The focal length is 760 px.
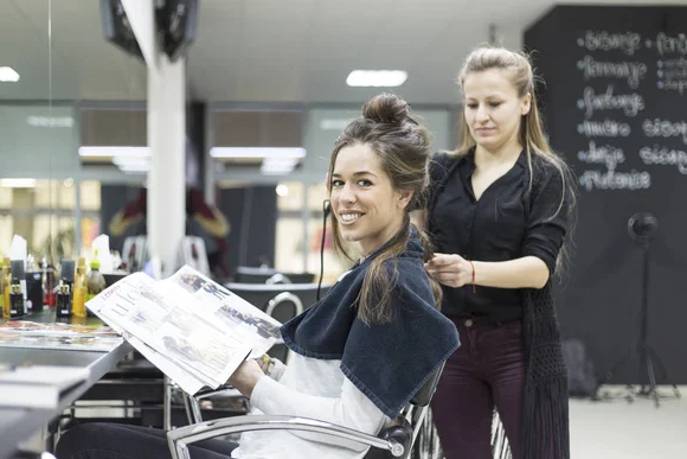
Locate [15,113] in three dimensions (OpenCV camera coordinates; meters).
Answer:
(-0.87, -0.31, 2.03)

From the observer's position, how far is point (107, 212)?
381cm

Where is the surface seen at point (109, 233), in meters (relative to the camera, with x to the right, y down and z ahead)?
(-1.13, 0.02, 3.69)

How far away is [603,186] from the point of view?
568 centimetres

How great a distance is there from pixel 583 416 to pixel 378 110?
3.75 m

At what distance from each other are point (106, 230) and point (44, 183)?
132cm

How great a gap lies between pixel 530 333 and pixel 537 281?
0.42 feet

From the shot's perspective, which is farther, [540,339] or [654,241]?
[654,241]

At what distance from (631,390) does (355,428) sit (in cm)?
459

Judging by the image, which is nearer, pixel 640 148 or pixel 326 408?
pixel 326 408

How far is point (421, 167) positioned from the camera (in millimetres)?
1528

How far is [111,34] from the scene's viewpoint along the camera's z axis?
3.52 meters

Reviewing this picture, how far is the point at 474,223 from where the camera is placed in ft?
6.34

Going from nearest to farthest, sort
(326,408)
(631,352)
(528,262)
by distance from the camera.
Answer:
(326,408) < (528,262) < (631,352)

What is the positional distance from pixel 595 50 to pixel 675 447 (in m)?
3.03

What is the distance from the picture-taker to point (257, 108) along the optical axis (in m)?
10.00

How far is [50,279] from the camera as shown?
2382mm

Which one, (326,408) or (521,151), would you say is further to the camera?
(521,151)

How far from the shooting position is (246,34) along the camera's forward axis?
6.73 metres

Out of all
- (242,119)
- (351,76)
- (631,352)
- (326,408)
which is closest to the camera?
(326,408)

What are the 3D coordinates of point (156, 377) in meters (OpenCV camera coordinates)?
(-0.63, 0.50, 2.60)

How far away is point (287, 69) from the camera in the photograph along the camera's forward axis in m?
8.11

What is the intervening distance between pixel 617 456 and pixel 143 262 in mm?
2891
